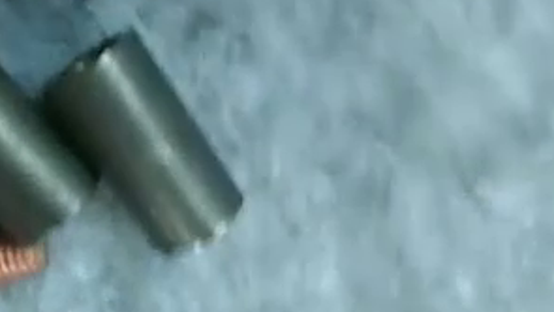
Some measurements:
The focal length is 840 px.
Determine whether the sleeve is wider than 3.9 centimetres. Answer in JSON. Answer: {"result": false}
What's the physical length of the sleeve (cm)? Round it. Answer in JSON. Answer: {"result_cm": 4}
